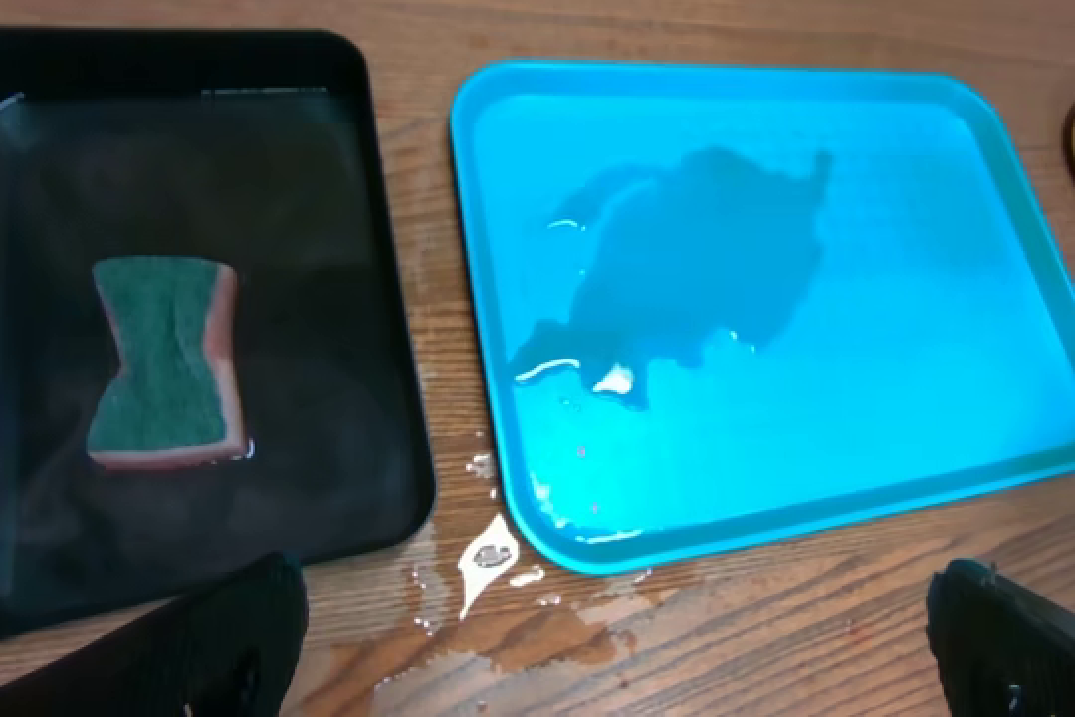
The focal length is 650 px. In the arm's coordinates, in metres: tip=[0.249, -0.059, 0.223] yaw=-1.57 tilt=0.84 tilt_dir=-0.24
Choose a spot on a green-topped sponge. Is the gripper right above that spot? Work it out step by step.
Green-topped sponge: pixel (168, 425)
Going straight down, the gripper lands at: (486, 595)
Gap right in the image ≈ -0.141 m
Gap up in the image ≈ 0.066 m
Image right, in the arm's axes = (cos(yaw), sin(yaw)) = (cos(-1.57), sin(-1.57)) = (0.001, -1.000)
Image up, in the arm's axes = (-sin(yaw), cos(yaw)) = (1.000, 0.001)
Move = gap right × image right + gap up × image up = -0.141 × (0.001, -1.000) + 0.066 × (1.000, 0.001) = (0.066, 0.141) m
Target = tip + move = (0.249, -0.059) + (0.066, 0.141) = (0.315, 0.082) m
Distance to move = √(0.066² + 0.141²) = 0.156 m
Lined up (within 0.02 m)? 0.156 ≥ 0.02, so no
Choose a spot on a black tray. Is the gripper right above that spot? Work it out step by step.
Black tray: pixel (182, 142)
Going straight down, the gripper lands at: (486, 595)
Gap right in the image ≈ -0.176 m
Gap up in the image ≈ 0.222 m
Image right, in the arm's axes = (cos(yaw), sin(yaw)) = (cos(-1.57), sin(-1.57)) = (0.001, -1.000)
Image up, in the arm's axes = (-sin(yaw), cos(yaw)) = (1.000, 0.001)
Move = gap right × image right + gap up × image up = -0.176 × (0.001, -1.000) + 0.222 × (1.000, 0.001) = (0.222, 0.176) m
Target = tip + move = (0.249, -0.059) + (0.222, 0.176) = (0.471, 0.117) m
Distance to move = √(0.222² + 0.176²) = 0.283 m
Lined up (within 0.02 m)? 0.283 ≥ 0.02, so no
